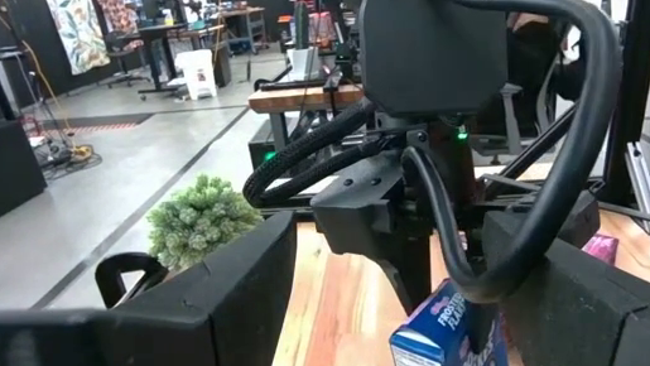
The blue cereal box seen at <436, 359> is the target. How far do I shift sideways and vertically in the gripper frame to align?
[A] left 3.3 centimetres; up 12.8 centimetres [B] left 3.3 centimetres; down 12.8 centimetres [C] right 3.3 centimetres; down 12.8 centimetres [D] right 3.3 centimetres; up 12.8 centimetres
[C]
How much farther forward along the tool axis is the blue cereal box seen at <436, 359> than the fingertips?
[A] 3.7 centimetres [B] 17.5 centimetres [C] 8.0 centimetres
[C]
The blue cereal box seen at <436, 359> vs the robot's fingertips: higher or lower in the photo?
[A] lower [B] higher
[A]
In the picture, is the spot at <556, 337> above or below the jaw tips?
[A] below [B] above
[A]
